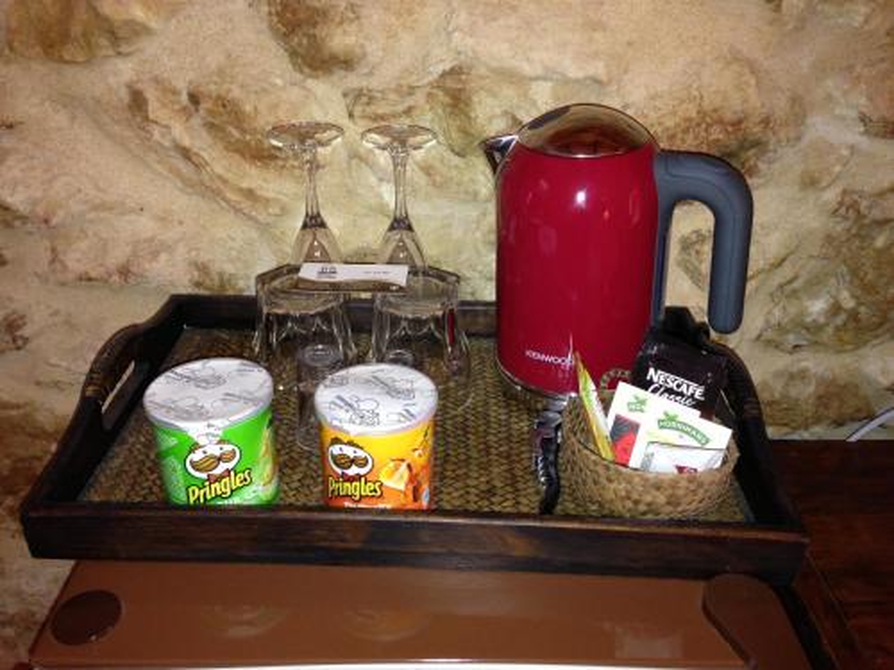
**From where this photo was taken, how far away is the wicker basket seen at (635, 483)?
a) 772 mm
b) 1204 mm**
a) 772 mm

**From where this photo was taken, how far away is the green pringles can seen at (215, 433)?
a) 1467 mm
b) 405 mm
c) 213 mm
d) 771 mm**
d) 771 mm

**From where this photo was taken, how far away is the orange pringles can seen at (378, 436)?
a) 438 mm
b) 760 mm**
b) 760 mm

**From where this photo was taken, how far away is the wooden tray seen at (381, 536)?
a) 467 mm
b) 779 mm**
b) 779 mm

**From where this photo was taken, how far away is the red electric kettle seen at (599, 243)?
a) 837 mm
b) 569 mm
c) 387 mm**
a) 837 mm

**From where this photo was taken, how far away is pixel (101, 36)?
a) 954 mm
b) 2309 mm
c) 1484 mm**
a) 954 mm

